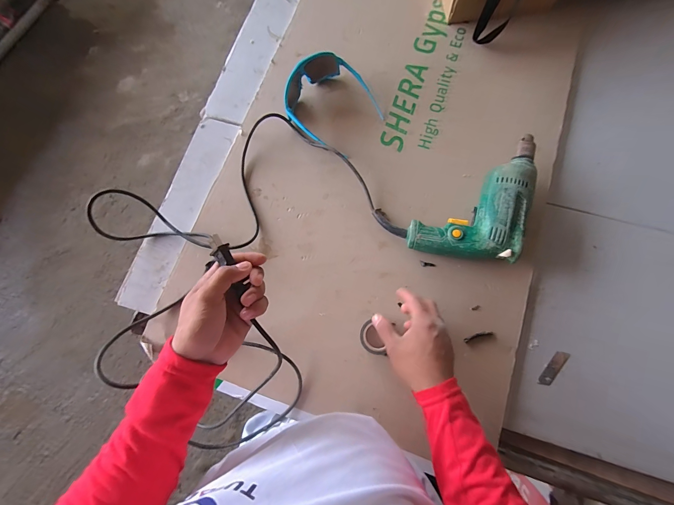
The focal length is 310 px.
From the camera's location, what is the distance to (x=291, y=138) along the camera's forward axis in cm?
55.7

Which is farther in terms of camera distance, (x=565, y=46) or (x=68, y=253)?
(x=68, y=253)

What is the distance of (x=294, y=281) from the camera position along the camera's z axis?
1.678 ft

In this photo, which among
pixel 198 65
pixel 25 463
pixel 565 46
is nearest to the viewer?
pixel 565 46

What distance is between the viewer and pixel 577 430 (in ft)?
1.452

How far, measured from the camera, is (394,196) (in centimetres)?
53.0

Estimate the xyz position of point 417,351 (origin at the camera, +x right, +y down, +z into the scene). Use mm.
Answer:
(97, 120, 373)

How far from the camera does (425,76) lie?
580mm

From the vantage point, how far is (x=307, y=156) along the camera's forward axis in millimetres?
553

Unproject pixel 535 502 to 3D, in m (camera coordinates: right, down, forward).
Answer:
(0.518, 0.653, 0.808)

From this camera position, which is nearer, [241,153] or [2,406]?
[241,153]

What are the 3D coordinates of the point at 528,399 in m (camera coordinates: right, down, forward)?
(0.282, 0.217, 0.455)

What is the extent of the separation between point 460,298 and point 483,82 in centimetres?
40.4

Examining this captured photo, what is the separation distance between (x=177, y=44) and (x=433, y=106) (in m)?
1.696

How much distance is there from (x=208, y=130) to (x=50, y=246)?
53.29 inches

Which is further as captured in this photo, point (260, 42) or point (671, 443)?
point (260, 42)

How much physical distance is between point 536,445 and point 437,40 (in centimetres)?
70.8

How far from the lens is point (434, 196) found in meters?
0.525

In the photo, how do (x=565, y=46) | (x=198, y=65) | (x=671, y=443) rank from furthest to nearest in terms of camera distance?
(x=198, y=65) → (x=565, y=46) → (x=671, y=443)

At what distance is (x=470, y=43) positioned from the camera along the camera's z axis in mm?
591

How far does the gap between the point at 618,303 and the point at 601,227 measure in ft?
0.401

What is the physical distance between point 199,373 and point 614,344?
1.912ft

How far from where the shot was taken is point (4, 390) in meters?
1.253
